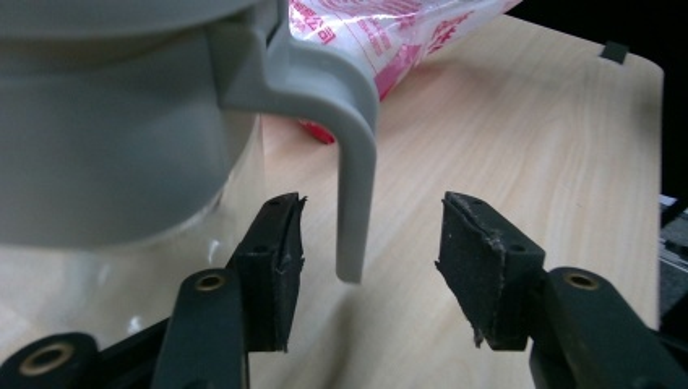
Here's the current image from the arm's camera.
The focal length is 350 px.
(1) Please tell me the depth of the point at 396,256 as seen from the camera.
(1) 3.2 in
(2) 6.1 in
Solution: (2) 6.1 in
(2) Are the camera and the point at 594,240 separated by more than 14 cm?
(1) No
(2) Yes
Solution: (2) Yes
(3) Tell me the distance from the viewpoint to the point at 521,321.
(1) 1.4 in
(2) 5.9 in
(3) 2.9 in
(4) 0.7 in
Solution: (3) 2.9 in
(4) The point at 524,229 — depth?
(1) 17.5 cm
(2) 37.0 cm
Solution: (1) 17.5 cm
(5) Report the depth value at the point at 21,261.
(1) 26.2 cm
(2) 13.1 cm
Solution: (2) 13.1 cm
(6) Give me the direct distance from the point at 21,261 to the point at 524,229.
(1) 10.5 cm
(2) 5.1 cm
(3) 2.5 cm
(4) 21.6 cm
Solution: (4) 21.6 cm
